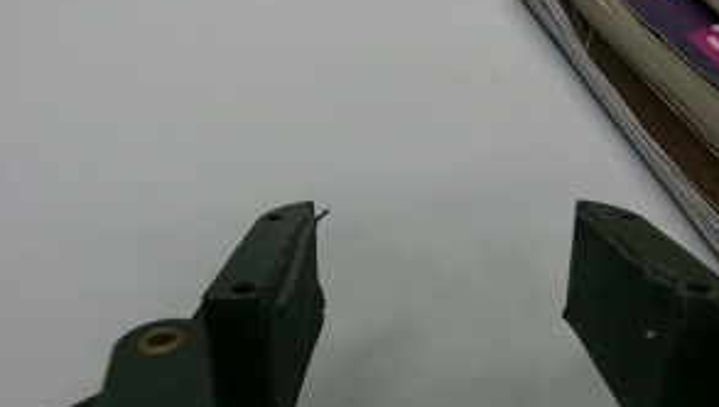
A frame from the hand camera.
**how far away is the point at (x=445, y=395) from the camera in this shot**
4.5 inches

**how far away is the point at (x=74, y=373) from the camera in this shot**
4.8 inches

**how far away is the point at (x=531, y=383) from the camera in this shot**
4.5 inches

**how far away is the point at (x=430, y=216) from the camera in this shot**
5.8 inches

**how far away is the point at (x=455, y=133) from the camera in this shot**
6.7 inches

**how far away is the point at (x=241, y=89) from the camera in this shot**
7.4 inches

